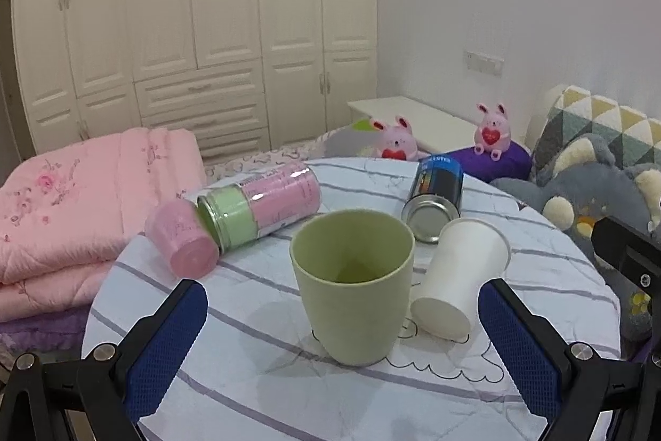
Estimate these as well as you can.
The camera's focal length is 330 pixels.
**How wide is the pale green cup at pixel (352, 258) from the gripper's point of view? Roughly is fine.**
7 centimeters

**Let me know the depth of the plain white paper cup at pixel (473, 254). Roughly is fine.**
25 centimeters

